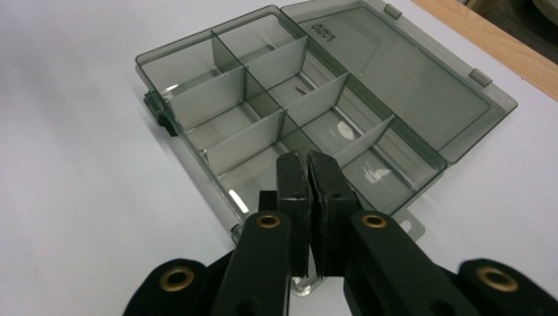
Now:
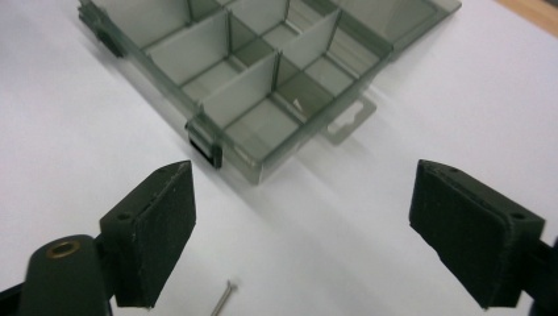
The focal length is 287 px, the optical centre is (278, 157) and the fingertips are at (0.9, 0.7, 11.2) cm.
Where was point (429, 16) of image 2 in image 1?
[482, 113]
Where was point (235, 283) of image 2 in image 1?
out of view
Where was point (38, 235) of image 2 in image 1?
out of view
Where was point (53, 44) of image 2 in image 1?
[116, 114]
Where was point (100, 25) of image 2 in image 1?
[162, 112]
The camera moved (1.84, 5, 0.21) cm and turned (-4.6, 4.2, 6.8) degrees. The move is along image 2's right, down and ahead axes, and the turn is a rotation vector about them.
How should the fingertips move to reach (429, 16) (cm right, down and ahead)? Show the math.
In image 1: (482, 113)
Lens distortion: small
Without the rotation = (482, 113) rotated by (4.6, -4.2, -6.8) degrees = (448, 70)
Shift in y = 70 - 16 = 54 px
Pixels from centre = 70 - 157 = -87 px
Depth = (focal length × move down - pixels from centre × move ahead) / shift = (287 × 5 - (-87) × 0.21) / 54 = (1435 - (-18.27)) / 54 = 1453.27 / 54 = 26.9 cm
Right of the camera ≈ 14.3 cm
Down from the camera ≈ -13.4 cm
Offset = (right, down, depth) - fingertips = (14.3, -13.4, 26.9) - (0.9, 0.7, 11.2) = (13.4, -14.1, 15.7) cm
Would closing now pinch that exact spot? no
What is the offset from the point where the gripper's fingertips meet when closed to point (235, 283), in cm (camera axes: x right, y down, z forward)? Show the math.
In image 1: out of view, so can't triangulate
Depth ≈ 15.7 cm
Right of the camera = (x - centre x) × depth / focal length = (235 - 278) × 15.7 / 287 = -2.4 cm
Down from the camera = (y - centre y) × depth / focal length = (283 - 157) × 15.7 / 287 = 6.9 cm
Offset = (right, down, depth) - fingertips = (-2.4, 6.9, 15.7) - (0.9, 0.7, 11.2) = (-3.3, 6.2, 4.5) cm
Would closing now pinch that exact spot? no
